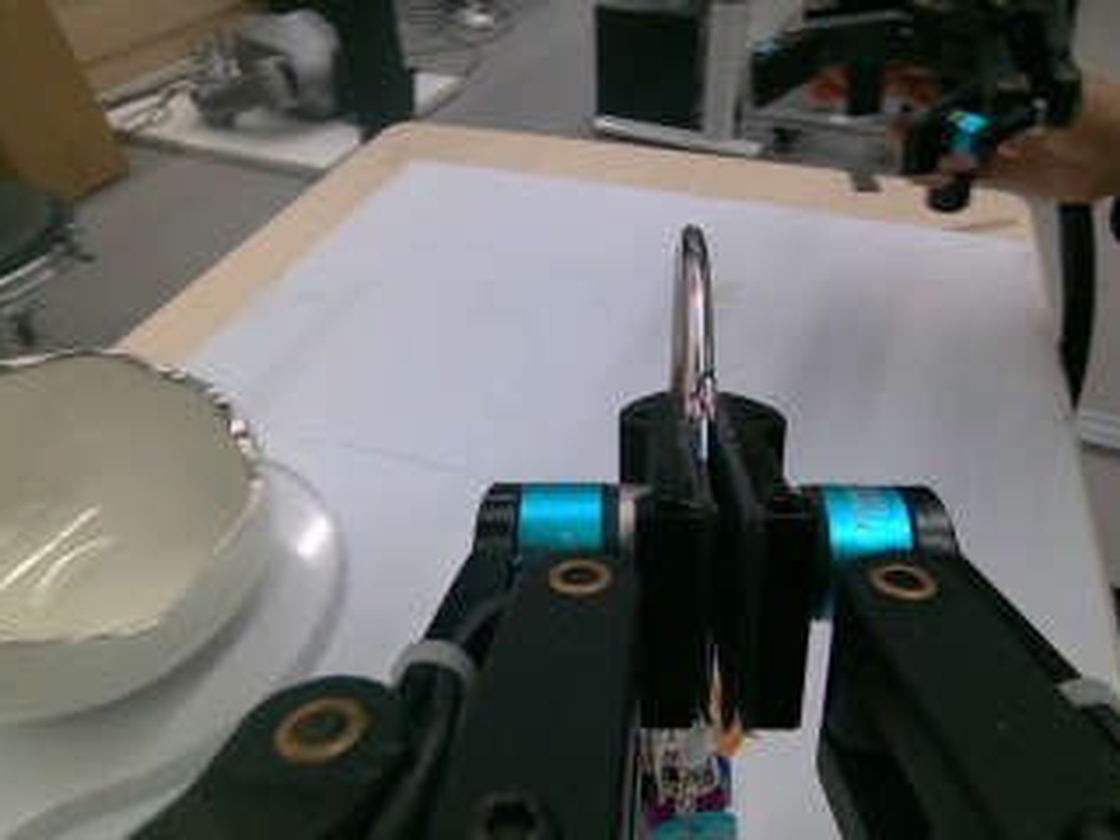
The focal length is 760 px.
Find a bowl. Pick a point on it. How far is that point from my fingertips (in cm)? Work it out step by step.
Where the fingertips would meet: pixel (684, 470), depth ≈ 11.4 cm
Bowl: pixel (75, 533), depth ≈ 30.6 cm
Ahead = object depth - fingertip depth = 30.6 - 11.4 = 19.2 cm
Right of the fingertips ≈ -23.1 cm
Down from the fingertips ≈ 3.9 cm
Straight-line distance = √(ahead² + right² + down²) = √(19.2² + (-23.1)² + 3.9²) = 30.3 cm
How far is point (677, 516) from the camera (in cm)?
8.2
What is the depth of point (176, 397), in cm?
30.4
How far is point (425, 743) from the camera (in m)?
0.06
